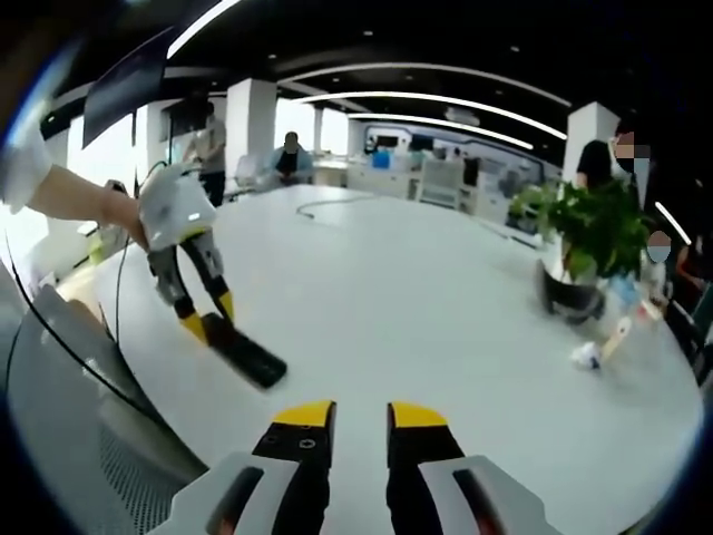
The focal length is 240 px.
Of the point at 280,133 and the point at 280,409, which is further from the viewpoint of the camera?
the point at 280,133

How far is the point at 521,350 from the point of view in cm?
26.9

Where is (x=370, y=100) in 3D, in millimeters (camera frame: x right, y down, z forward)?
(272, -4120, 3988)

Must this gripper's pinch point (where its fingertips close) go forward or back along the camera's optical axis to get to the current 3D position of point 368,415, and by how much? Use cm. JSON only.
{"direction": "forward", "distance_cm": 6.8}

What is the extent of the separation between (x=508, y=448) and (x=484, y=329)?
0.605 ft

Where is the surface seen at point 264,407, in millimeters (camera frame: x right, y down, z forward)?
(-89, 114, 190)

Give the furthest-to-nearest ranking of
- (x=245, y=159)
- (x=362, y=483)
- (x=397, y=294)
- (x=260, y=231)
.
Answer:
(x=245, y=159)
(x=260, y=231)
(x=397, y=294)
(x=362, y=483)

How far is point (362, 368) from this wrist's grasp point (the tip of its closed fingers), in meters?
0.120

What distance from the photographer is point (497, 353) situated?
0.266m

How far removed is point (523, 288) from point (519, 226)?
103.43 inches

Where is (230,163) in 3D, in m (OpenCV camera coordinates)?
(-2.132, -2.067, 3.096)

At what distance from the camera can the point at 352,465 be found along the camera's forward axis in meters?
0.153

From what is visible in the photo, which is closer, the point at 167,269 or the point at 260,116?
the point at 167,269

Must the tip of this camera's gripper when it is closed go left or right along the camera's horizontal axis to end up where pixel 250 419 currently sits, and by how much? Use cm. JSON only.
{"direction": "left", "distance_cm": 11.1}

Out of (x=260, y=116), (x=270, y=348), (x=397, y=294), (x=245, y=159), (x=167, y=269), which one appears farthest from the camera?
(x=260, y=116)

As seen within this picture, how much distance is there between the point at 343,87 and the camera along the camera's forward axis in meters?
3.397

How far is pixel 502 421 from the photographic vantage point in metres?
0.182

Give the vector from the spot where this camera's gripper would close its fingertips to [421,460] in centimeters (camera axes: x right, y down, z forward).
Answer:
(0.9, 0.1, -6.8)

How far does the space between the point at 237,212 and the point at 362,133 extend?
4.899 metres

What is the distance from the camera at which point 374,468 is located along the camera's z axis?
151 mm

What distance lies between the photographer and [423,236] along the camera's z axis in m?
0.611

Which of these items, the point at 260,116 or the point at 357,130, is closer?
the point at 260,116

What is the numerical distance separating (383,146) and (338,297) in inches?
199.38

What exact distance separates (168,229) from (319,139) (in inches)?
214.25

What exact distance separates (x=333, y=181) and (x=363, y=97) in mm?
3037

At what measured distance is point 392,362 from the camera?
0.830 ft

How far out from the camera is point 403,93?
3259mm
